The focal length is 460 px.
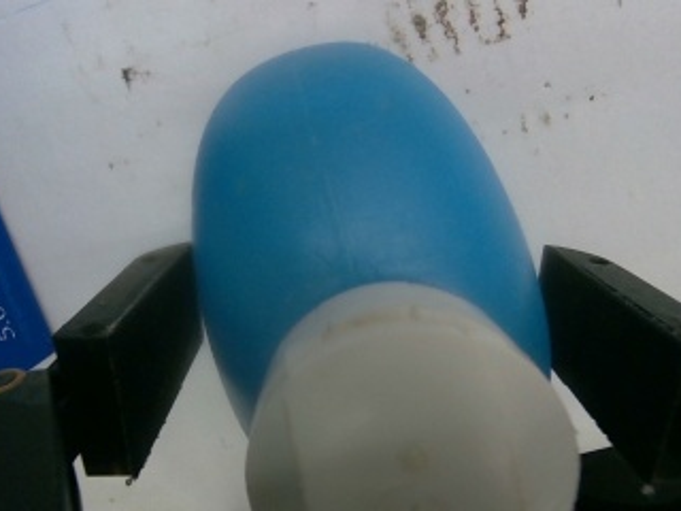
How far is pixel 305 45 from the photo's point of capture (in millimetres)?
208

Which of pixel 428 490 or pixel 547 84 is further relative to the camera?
pixel 547 84

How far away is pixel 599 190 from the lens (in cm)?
22.7

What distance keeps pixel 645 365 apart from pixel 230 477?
0.24 meters

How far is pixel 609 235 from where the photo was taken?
9.17 inches

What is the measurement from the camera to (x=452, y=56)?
0.693ft

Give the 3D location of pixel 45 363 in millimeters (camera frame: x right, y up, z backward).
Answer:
(-150, -55, -227)

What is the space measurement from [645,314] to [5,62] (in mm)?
262

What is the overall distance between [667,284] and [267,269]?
0.24 metres

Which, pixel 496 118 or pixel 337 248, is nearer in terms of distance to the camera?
pixel 337 248

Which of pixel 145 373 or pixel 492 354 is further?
pixel 145 373

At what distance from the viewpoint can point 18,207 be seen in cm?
22.2

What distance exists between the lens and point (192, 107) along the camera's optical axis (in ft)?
0.70

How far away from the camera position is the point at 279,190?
7.6cm

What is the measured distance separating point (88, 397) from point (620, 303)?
0.09 meters

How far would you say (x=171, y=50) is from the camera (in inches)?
8.17

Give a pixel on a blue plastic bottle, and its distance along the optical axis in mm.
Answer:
[354, 224], 70 mm

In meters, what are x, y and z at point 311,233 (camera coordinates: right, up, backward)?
(-0.004, 0.003, -0.071)
